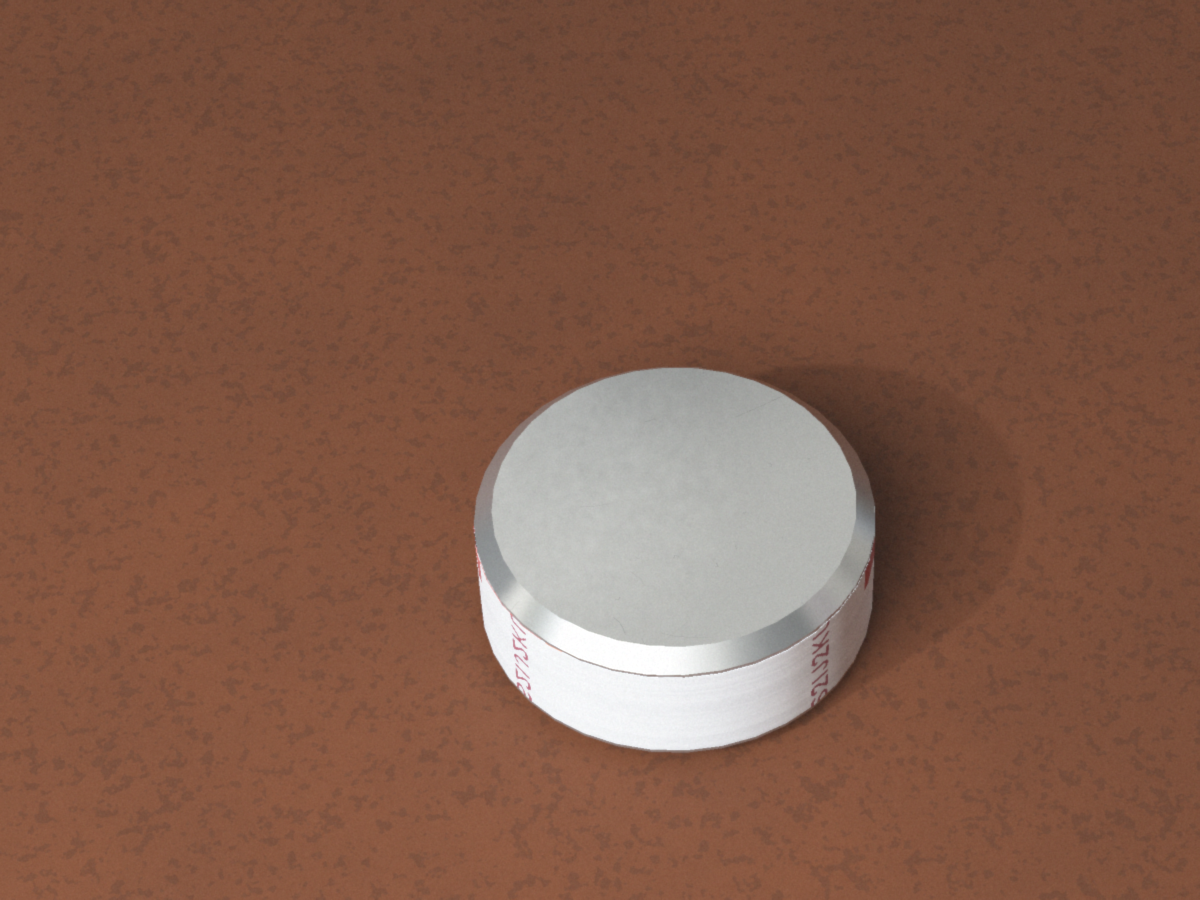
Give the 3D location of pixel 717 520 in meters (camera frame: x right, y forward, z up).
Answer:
(0.025, 0.670, -0.015)

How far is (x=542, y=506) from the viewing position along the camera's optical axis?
67.4 centimetres

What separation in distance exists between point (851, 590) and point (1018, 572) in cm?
5.7

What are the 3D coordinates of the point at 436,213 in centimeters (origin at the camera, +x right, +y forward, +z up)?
(-4.0, 78.3, 5.8)

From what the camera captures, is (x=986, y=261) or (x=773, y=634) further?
(x=986, y=261)

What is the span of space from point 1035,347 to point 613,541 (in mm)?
134

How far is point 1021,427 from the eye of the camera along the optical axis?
730 millimetres

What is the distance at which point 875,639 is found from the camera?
2.269 feet

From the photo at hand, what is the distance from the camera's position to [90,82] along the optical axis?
81.9cm

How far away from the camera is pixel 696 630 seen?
2.135ft

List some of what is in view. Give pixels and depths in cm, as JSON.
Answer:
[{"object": "can", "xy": [675, 558], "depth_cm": 66.3}]

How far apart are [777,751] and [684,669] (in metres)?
0.037

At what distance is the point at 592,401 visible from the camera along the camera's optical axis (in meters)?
0.693

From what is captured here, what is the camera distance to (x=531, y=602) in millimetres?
658

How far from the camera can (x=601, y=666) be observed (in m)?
0.651

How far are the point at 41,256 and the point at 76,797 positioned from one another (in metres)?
0.162

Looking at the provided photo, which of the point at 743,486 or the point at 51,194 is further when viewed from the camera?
the point at 51,194
